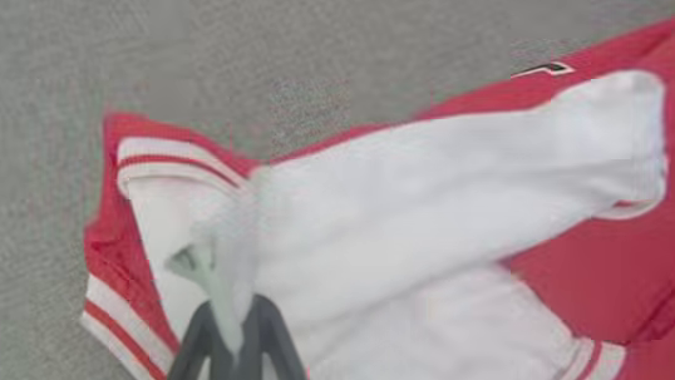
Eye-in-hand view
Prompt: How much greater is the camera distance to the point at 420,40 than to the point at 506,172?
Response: 6.6 cm.

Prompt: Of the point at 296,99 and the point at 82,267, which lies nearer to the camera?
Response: The point at 82,267.

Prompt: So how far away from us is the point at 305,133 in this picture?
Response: 25.3 cm.

